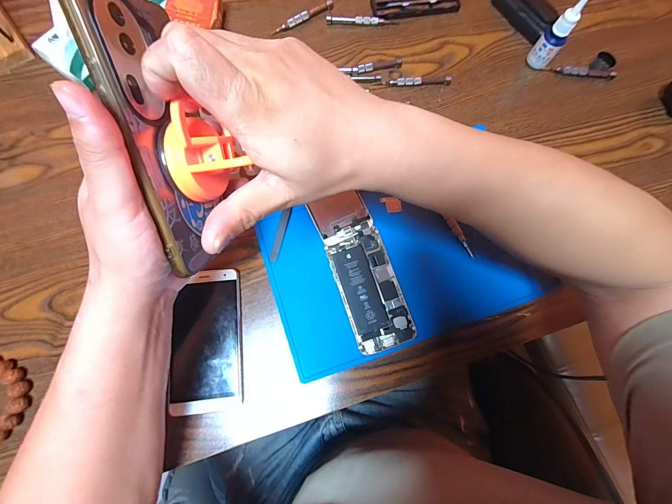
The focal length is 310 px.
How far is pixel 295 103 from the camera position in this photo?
0.169 metres

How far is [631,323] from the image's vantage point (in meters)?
0.219

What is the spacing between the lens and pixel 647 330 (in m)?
0.207

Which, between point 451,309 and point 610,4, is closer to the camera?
point 451,309

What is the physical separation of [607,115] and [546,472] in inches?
21.60

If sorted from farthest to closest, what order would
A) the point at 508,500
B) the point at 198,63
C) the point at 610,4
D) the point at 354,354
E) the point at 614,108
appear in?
1. the point at 610,4
2. the point at 614,108
3. the point at 354,354
4. the point at 508,500
5. the point at 198,63

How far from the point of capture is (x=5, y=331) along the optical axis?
33.0 centimetres

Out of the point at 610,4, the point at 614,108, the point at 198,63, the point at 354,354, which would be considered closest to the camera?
the point at 198,63

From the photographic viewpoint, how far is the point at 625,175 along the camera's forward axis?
16.58 inches

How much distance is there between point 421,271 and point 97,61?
0.319 metres

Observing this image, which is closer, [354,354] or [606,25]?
[354,354]

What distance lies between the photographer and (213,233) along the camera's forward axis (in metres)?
0.164

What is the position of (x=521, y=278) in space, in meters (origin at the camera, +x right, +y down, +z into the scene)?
(0.214, 0.030, 0.360)

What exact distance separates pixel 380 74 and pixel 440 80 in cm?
8.5

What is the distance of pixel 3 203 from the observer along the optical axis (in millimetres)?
367

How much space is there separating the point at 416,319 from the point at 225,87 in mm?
284

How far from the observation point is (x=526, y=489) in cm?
23.2

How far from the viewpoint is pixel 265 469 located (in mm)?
488

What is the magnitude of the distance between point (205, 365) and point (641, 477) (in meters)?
0.358

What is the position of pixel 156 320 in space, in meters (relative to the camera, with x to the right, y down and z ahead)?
(-0.129, 0.049, 0.225)

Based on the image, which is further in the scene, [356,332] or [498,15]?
[498,15]

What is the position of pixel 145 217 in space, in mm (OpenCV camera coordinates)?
(-110, -20, 180)

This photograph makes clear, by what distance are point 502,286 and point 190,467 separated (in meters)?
0.569
